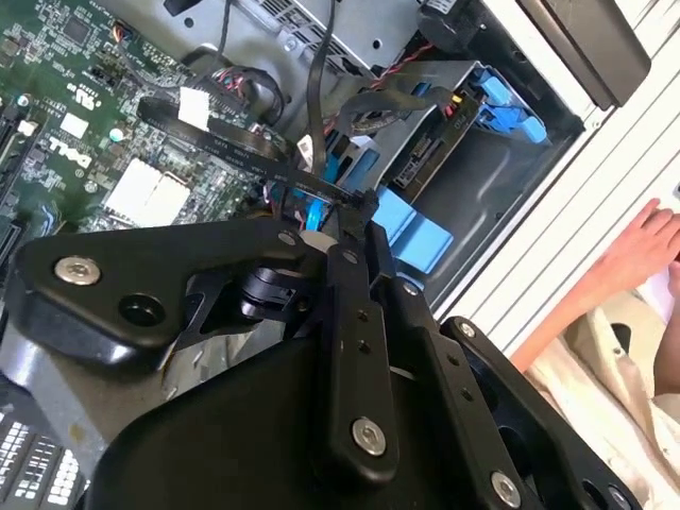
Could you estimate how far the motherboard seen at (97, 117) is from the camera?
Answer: about 10.9 inches
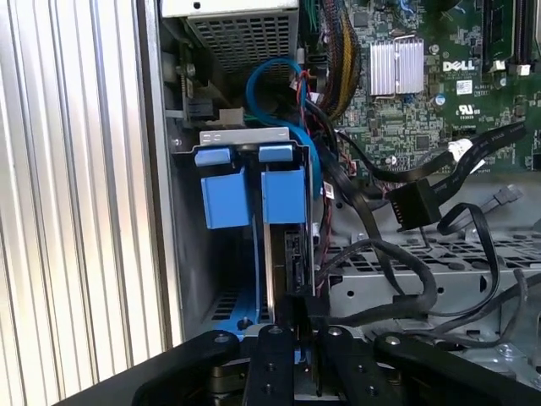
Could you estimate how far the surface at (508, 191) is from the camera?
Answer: about 11.4 inches
